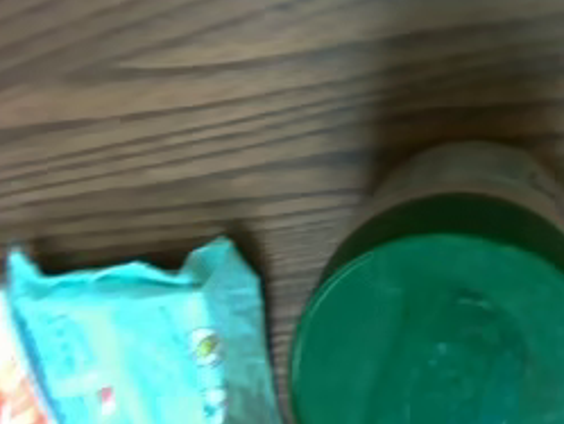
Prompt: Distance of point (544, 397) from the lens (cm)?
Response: Around 13.2 centimeters.

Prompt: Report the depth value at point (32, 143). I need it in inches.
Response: Approximately 9.7 inches.

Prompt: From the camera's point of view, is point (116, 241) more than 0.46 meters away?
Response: No.

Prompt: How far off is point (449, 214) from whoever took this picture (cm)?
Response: Around 13.5 centimeters.

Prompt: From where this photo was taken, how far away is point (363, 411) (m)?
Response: I'd say 0.143 meters.

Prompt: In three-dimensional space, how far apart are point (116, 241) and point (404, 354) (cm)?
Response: Straight line: 13.5 centimeters.

